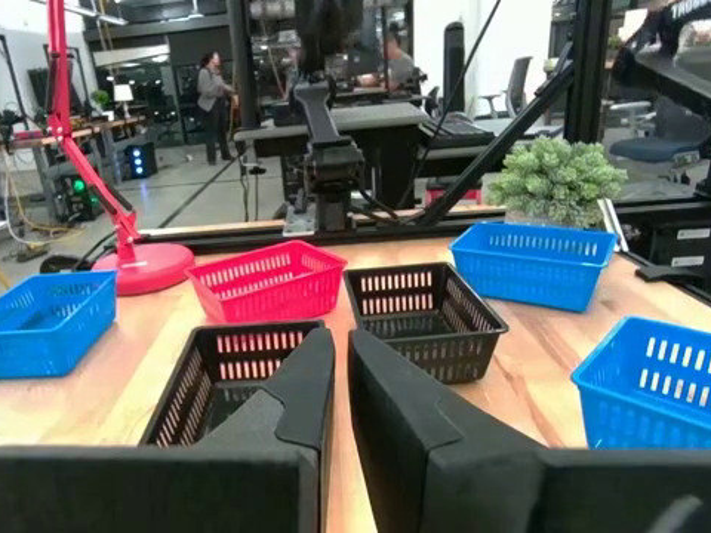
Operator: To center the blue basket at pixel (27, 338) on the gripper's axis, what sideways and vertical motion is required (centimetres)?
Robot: left: 25.3 cm, down: 15.2 cm
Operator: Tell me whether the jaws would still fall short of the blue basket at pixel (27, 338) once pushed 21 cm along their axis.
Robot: yes
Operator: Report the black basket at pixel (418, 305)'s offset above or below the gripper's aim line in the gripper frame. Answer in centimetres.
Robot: down: 15.0 cm
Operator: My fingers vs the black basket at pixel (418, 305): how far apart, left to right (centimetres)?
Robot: right: 11.9 cm
